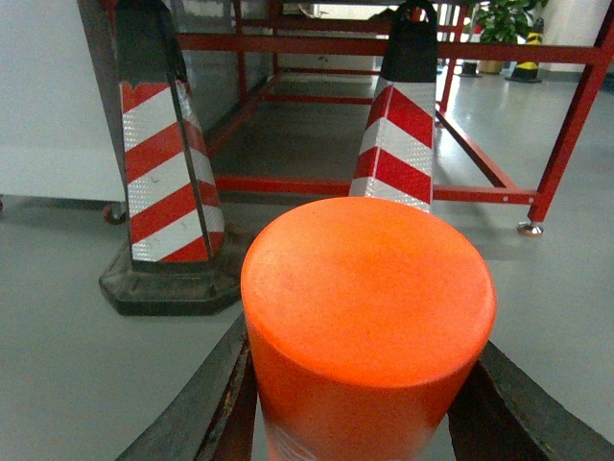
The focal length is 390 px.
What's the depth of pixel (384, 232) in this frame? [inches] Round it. Pixel (384, 232) sits about 3 inches away.
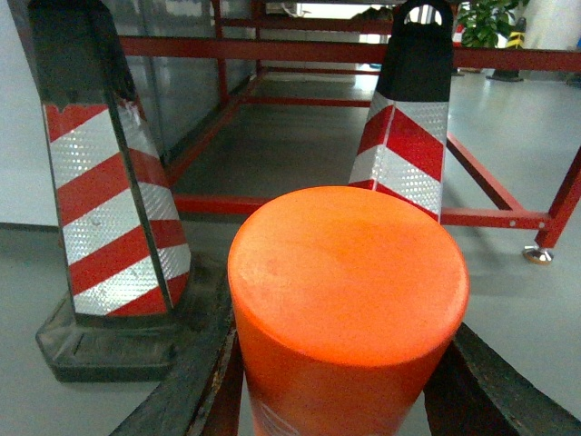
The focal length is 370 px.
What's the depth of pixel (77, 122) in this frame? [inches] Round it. Pixel (77, 122) sits about 22 inches away.
